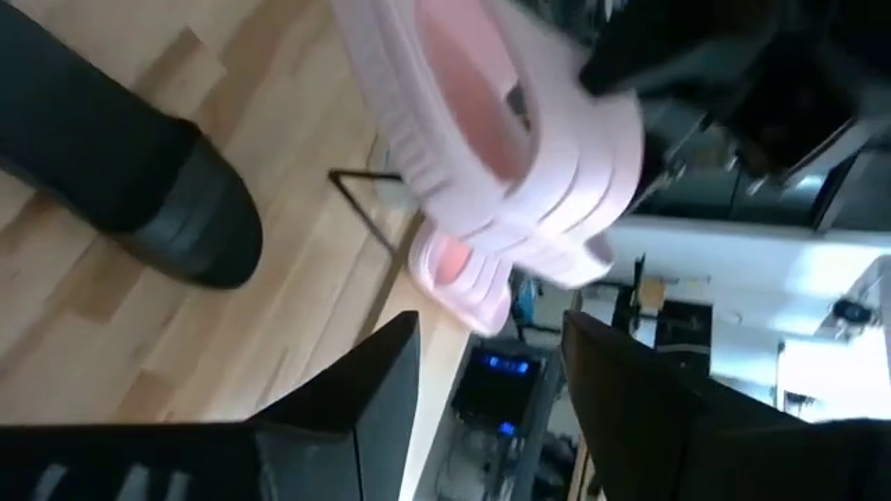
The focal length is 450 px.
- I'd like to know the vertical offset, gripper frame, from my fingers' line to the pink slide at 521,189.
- 0.02 m up
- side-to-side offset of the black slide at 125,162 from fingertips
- 0.24 m left
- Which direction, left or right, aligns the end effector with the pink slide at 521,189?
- Right
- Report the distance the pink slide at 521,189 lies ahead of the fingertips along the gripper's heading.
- 0.05 m
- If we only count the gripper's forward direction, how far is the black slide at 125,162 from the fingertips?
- 0.21 m
